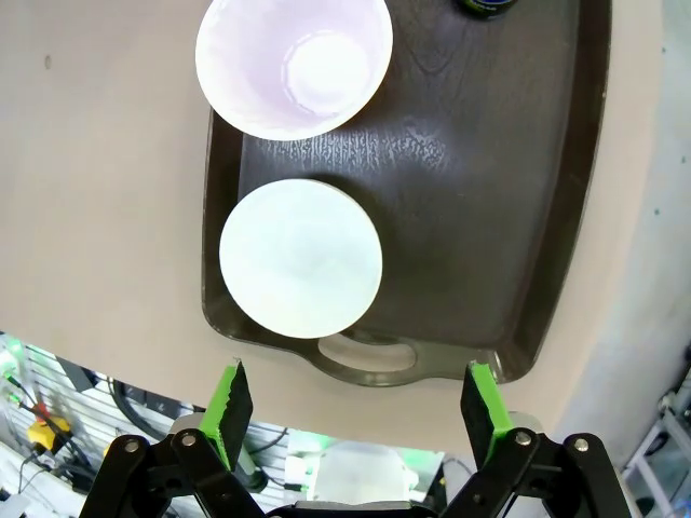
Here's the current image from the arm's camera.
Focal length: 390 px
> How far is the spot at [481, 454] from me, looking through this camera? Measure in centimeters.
10.3cm
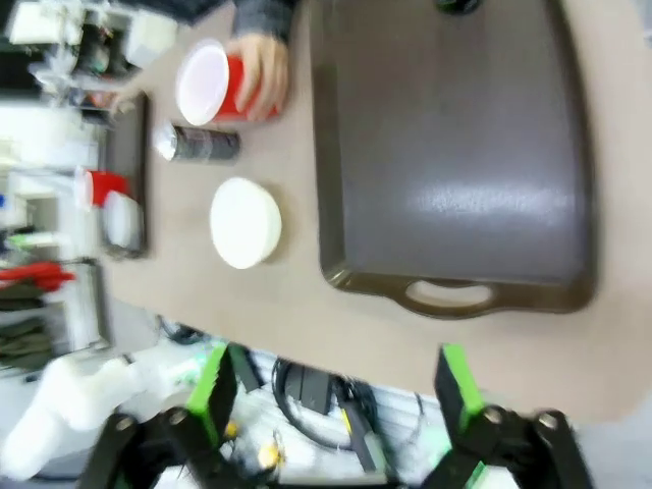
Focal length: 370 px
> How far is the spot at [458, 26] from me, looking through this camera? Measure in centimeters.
30.5cm
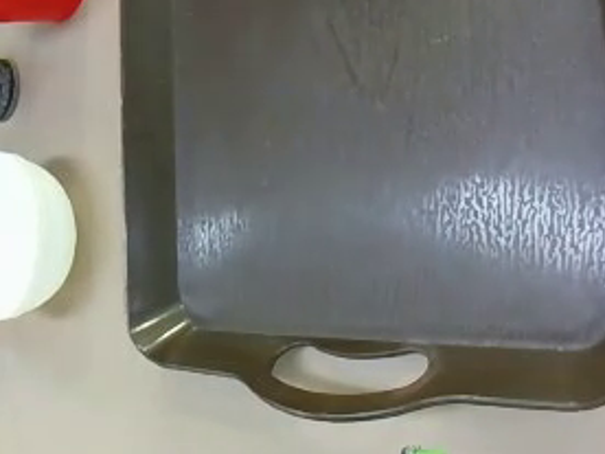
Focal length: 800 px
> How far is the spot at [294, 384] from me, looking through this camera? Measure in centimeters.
38.6cm
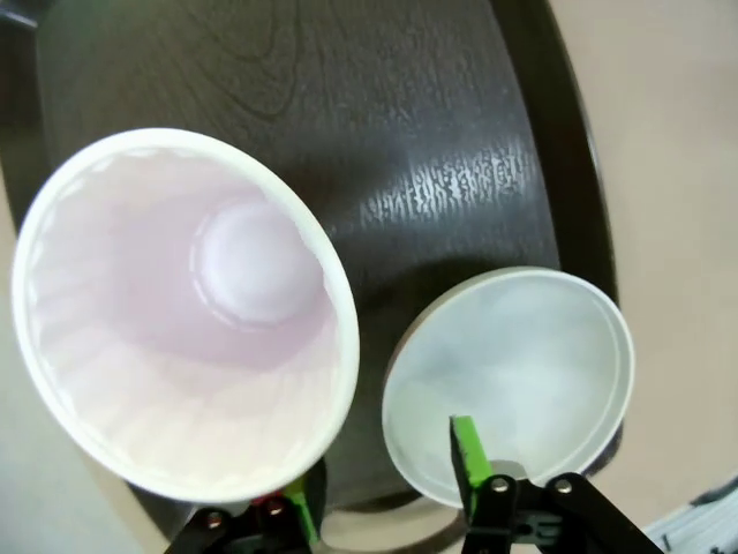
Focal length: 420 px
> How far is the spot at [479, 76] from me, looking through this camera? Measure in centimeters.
16.8cm
